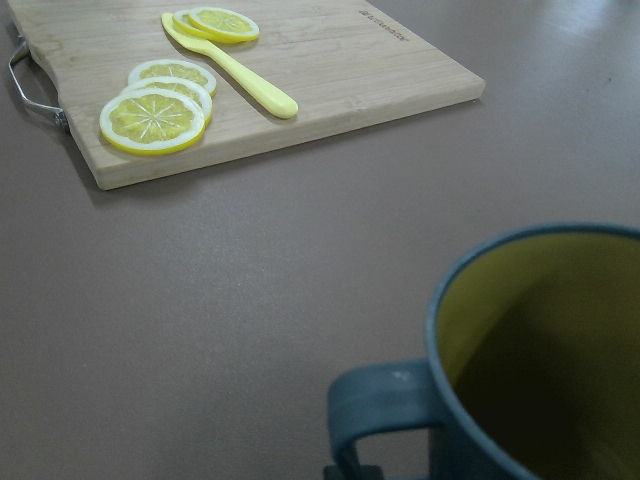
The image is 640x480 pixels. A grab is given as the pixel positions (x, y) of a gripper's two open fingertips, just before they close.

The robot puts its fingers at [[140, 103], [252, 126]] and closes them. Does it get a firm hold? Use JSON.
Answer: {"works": false, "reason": "finger_hits_object"}

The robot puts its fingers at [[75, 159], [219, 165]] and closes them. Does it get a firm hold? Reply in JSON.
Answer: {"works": false, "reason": "slips"}

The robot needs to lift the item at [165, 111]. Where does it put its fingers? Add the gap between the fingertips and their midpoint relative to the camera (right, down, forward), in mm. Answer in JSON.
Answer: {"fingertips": [[93, 106], [225, 129]], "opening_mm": 80, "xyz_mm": [-98, -76, 285]}

